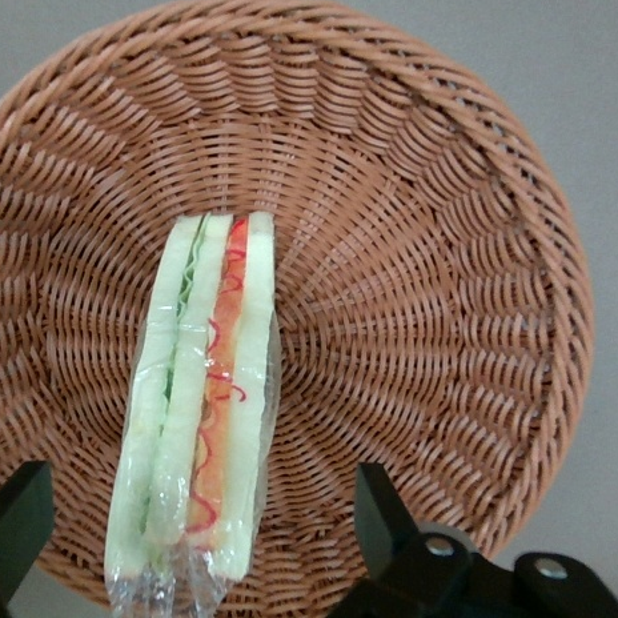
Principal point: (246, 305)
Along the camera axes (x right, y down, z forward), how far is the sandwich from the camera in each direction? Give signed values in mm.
(-15, 32, 189)
